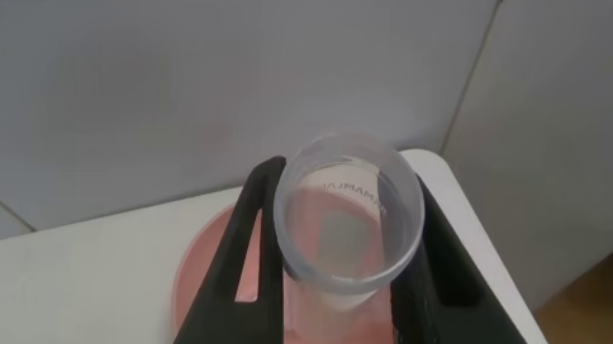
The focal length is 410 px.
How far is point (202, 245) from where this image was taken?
271 millimetres

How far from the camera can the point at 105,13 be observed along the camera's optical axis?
23.1cm

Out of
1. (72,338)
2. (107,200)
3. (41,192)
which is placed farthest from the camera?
(107,200)

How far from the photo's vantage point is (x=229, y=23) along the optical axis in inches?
10.10

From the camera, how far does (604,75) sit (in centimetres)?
36.9

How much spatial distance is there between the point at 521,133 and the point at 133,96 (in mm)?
367

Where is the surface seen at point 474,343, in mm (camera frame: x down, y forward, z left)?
(30, 70, -29)

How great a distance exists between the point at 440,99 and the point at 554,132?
154 mm

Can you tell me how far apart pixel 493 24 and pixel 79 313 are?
388mm

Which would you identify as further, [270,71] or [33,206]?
[33,206]

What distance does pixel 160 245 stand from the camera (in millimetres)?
347

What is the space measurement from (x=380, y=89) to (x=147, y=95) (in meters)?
0.178

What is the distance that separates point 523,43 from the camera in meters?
0.331

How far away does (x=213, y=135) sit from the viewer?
0.327 m

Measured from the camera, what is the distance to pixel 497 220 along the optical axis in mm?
577

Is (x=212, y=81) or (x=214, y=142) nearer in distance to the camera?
(x=212, y=81)

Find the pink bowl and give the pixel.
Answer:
(195, 270)

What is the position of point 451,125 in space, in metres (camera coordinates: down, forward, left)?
(-0.044, 0.400, -0.139)

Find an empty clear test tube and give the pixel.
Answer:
(348,219)
